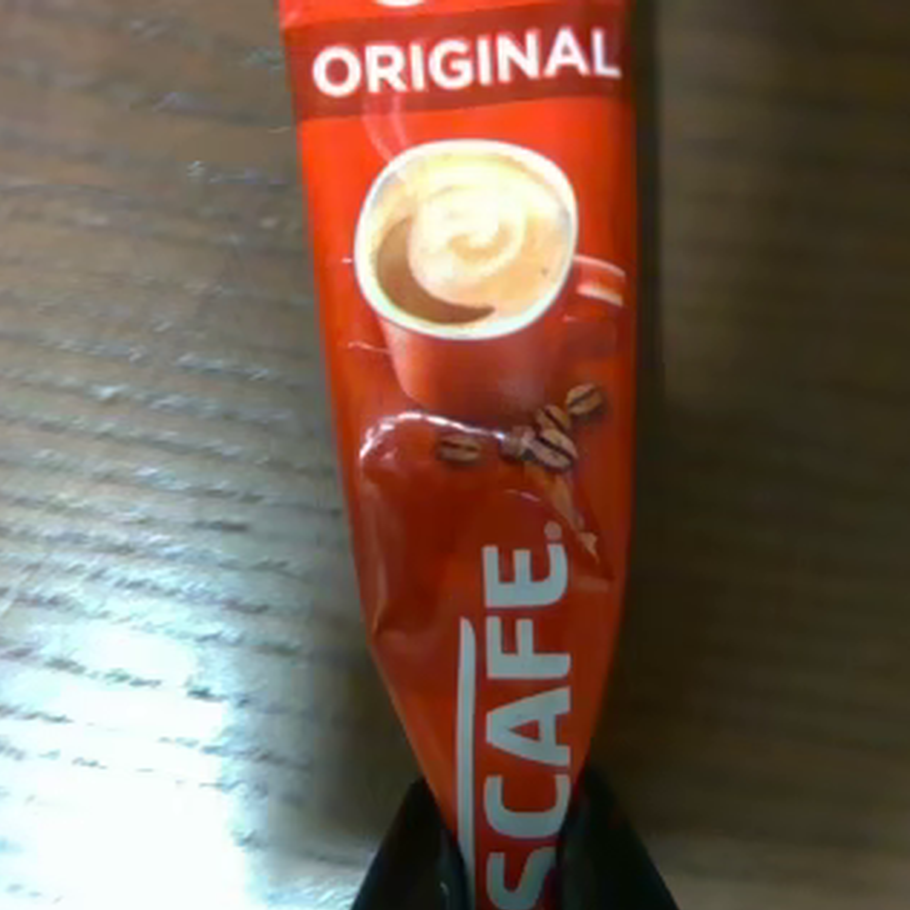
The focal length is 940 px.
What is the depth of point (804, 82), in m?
0.089
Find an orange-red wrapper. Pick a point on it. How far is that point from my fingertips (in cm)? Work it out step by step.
Where the fingertips would meet: at (487, 857), depth ≈ 9.5 cm
Orange-red wrapper: at (462, 96), depth ≈ 7.6 cm
Ahead = object depth - fingertip depth = 7.6 - 9.5 = -1.9 cm
Right of the fingertips ≈ -0.2 cm
Down from the fingertips ≈ -6.9 cm
Distance = sqrt(ahead^2 + right^2 + down^2) = sqrt((-1.9)^2 + (-0.2)^2 + (-6.9)^2) = 7.2 cm
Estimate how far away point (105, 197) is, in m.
0.089
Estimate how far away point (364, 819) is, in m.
0.099
